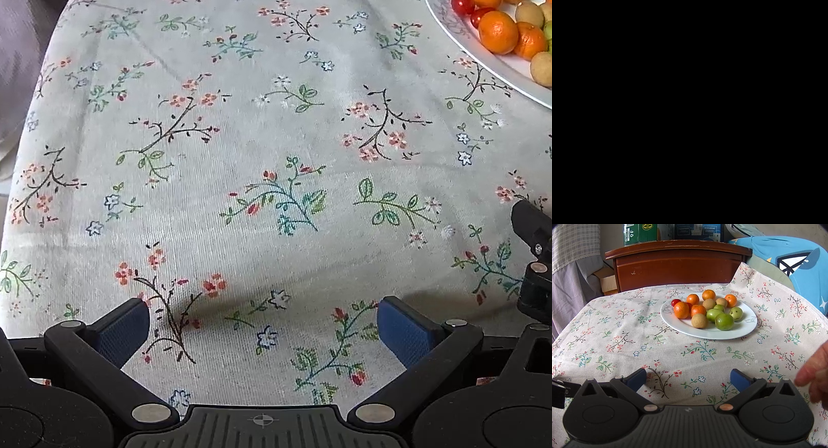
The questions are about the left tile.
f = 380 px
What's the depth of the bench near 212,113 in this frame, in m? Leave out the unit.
0.217
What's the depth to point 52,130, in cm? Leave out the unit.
21.5
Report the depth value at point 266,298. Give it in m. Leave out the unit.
0.167
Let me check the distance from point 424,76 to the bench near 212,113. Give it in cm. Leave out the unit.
13.9
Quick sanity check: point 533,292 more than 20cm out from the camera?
No
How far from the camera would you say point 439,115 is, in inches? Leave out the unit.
8.3
